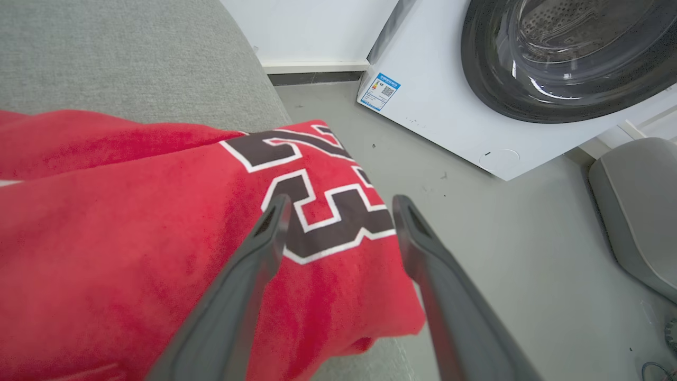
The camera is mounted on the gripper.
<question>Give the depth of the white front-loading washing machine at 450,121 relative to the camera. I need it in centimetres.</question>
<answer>71.0</answer>
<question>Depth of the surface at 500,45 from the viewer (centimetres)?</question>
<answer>51.1</answer>
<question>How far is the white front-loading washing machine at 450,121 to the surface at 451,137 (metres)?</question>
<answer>0.051</answer>
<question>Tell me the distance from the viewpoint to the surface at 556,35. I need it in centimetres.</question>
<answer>49.7</answer>
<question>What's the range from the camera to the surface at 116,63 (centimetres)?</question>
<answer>15.4</answer>
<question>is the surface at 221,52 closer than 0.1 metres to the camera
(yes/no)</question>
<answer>No.</answer>
